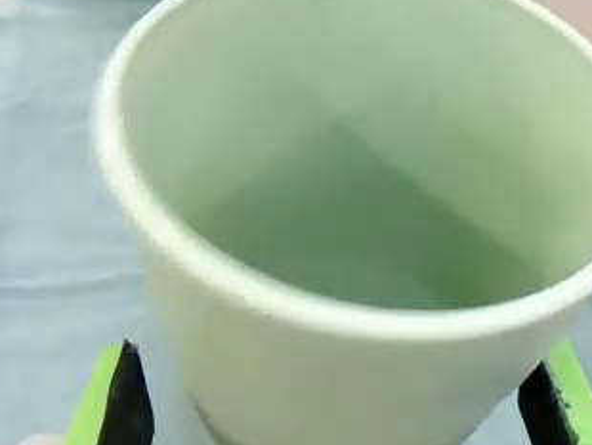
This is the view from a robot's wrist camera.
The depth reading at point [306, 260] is 15.6 centimeters.
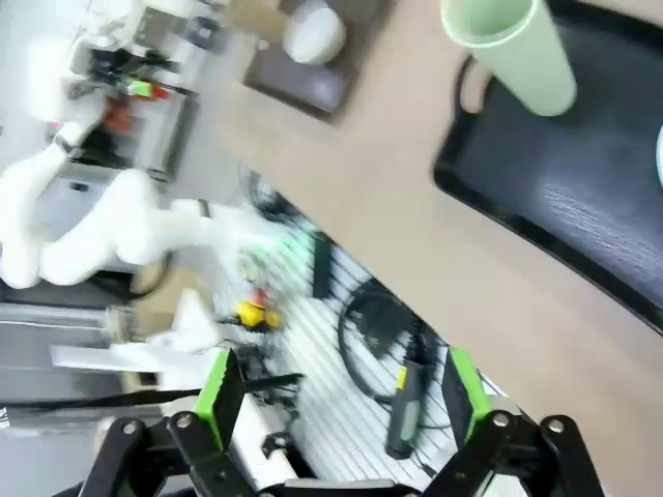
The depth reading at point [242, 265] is 93.2 centimeters.
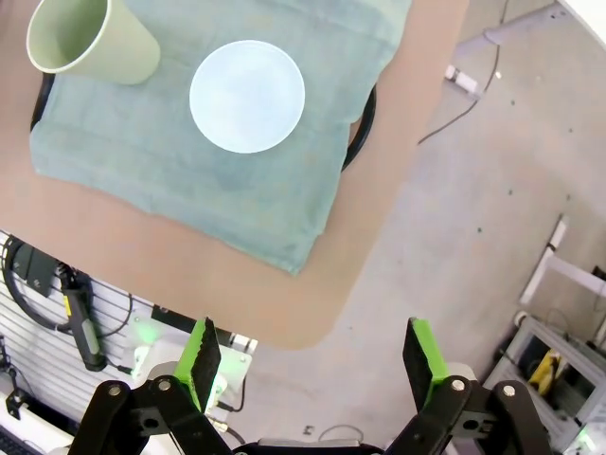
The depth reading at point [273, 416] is 159.5 centimeters.
